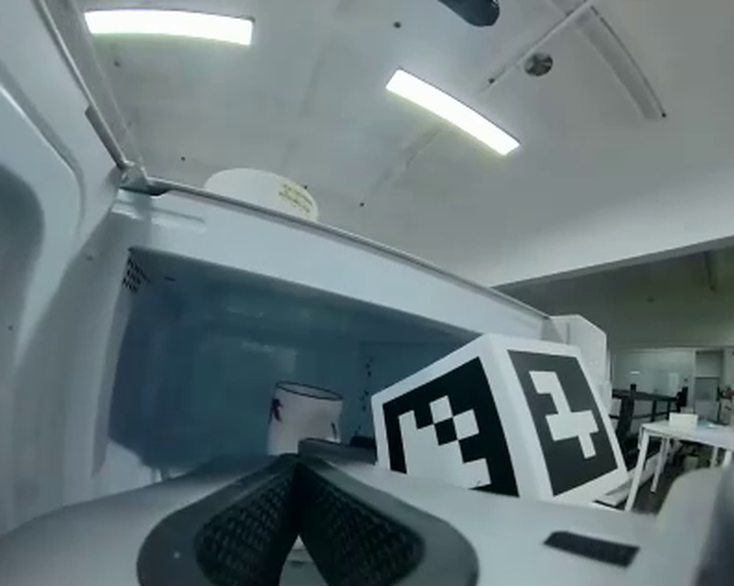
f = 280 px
spatial distance the spot at pixel (526, 270) to the cup near (304, 413): 3.53 meters.
the cup near (304, 413) depth: 0.25 meters.
farther of the spot at pixel (489, 474) and the spot at pixel (526, 270): The spot at pixel (526, 270).
depth separation the spot at pixel (302, 65) to the spot at pixel (437, 152): 1.07 meters.
